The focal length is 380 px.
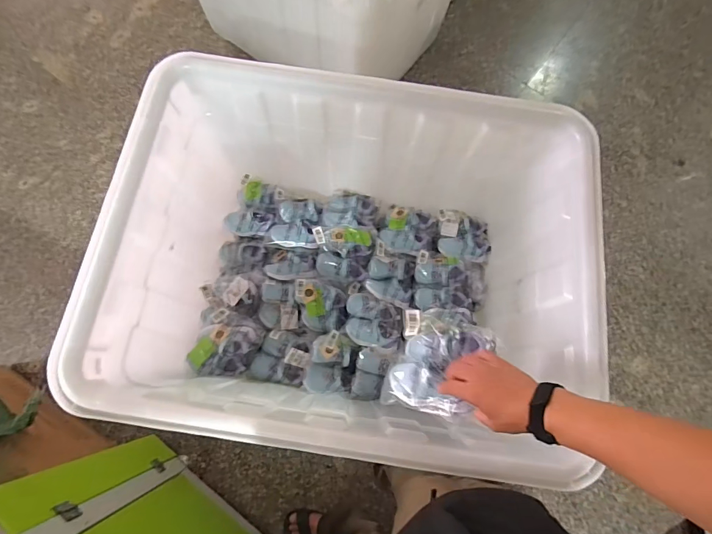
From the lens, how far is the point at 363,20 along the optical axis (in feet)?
3.45

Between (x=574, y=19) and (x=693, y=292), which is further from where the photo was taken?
(x=574, y=19)

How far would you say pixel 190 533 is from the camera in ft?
2.89

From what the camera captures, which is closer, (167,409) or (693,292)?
(167,409)

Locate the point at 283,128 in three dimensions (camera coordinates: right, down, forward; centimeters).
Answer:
(-18.3, -34.8, 96.0)

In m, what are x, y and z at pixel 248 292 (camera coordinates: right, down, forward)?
(-0.299, 0.070, 1.061)

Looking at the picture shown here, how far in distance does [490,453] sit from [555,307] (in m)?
0.32

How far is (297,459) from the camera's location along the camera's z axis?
1.22 meters

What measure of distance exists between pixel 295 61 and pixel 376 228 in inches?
26.35

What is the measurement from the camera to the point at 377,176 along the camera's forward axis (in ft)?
3.68

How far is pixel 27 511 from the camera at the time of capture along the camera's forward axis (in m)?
0.66

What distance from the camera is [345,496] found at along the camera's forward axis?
119.8 centimetres

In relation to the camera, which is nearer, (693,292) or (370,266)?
(370,266)

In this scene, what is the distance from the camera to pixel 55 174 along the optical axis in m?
1.47

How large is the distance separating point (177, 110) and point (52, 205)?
965 mm

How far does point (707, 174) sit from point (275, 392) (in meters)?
1.78

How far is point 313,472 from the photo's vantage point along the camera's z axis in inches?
47.21

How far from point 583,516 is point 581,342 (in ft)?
2.90

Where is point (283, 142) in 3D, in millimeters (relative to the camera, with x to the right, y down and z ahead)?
(-192, -331, 1016)

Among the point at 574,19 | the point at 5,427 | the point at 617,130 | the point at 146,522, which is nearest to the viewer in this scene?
the point at 146,522

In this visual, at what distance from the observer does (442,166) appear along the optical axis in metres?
1.03

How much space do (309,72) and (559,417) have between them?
0.76 m

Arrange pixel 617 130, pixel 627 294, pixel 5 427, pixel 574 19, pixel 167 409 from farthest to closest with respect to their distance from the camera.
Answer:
pixel 574 19 > pixel 617 130 > pixel 627 294 > pixel 5 427 > pixel 167 409
